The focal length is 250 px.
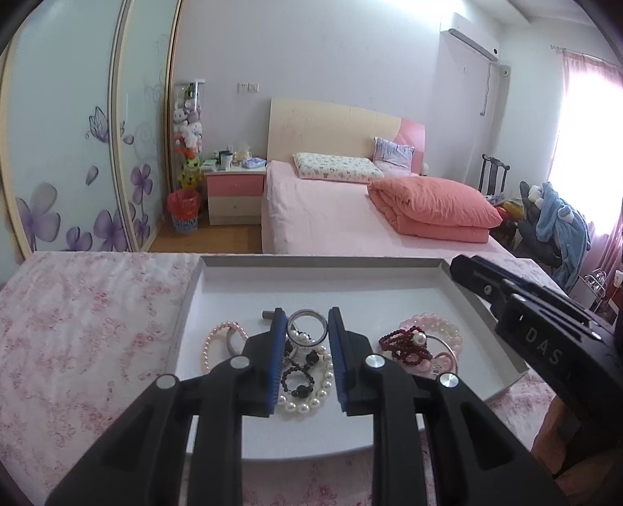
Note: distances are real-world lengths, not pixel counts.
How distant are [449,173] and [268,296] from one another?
2.876 meters

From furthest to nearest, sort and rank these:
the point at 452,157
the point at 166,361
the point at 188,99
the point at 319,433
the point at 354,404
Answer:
1. the point at 452,157
2. the point at 188,99
3. the point at 166,361
4. the point at 319,433
5. the point at 354,404

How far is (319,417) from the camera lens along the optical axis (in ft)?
0.516

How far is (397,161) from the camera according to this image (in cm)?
198.9

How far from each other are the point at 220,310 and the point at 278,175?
5.103 feet

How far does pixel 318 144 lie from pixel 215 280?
1932 millimetres

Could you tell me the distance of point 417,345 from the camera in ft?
0.650

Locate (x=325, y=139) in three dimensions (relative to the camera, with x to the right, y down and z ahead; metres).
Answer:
(0.123, -0.964, 1.924)

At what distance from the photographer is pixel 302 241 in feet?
3.251

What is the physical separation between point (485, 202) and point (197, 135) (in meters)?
2.045

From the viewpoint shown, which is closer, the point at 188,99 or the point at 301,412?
the point at 301,412

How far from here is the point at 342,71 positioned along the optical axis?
5.487 feet

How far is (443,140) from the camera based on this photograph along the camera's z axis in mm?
2177

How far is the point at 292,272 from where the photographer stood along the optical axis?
0.283m

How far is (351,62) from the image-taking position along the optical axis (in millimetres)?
1633

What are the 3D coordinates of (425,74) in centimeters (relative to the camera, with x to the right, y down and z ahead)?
(113.1, -176.5, 174.6)

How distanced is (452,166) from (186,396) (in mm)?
3037

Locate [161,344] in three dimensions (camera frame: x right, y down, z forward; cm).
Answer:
(-14.0, 8.6, 18.8)

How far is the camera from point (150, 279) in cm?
25.7

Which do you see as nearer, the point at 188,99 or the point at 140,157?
the point at 140,157

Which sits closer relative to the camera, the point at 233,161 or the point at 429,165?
the point at 233,161

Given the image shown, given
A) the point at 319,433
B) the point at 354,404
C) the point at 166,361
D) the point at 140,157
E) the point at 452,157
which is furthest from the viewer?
the point at 452,157

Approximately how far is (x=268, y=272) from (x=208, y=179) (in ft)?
5.429
